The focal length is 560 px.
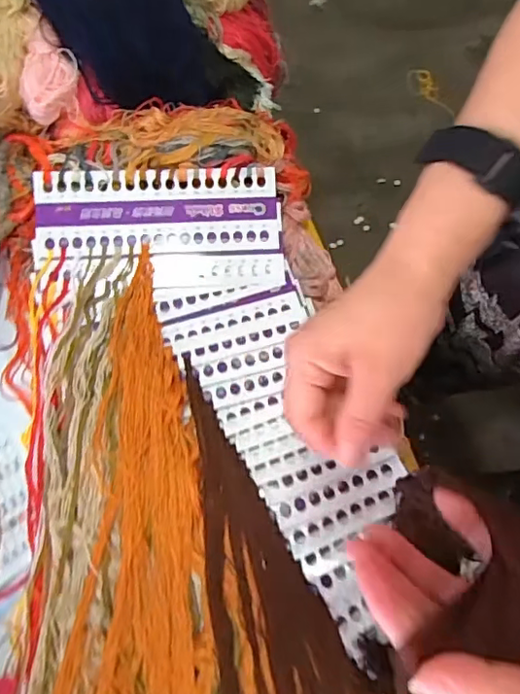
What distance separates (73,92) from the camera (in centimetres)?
48.4

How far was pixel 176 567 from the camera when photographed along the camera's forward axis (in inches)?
19.20

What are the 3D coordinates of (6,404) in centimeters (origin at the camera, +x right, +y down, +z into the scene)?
(-24.2, 5.1, 53.4)

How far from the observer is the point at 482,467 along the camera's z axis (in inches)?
41.27

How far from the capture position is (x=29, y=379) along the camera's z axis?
0.541 meters

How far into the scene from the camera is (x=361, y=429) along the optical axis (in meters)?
0.279

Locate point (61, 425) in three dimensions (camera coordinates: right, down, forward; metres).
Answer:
(-0.181, 0.067, 0.519)

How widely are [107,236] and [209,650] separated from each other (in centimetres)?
35.8

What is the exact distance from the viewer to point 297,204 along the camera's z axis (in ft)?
1.914

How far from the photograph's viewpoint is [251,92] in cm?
61.7

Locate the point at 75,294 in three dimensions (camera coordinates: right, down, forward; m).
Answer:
(-0.180, -0.053, 0.531)

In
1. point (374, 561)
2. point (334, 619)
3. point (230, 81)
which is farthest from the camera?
point (230, 81)

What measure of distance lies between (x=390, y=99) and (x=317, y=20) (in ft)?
0.951

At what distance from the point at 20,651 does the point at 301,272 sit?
40.6cm

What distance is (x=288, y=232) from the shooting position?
57.3 centimetres

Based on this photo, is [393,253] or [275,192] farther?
[275,192]

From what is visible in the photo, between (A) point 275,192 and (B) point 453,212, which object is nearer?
(B) point 453,212

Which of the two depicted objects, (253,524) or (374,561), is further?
(253,524)

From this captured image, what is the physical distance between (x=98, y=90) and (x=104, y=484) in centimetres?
35.8

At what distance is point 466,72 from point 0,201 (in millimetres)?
1274

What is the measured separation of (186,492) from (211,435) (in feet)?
0.168

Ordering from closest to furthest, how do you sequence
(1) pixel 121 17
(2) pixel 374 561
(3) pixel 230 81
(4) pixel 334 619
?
(2) pixel 374 561
(1) pixel 121 17
(4) pixel 334 619
(3) pixel 230 81

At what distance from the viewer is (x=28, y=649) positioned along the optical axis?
49.1 centimetres
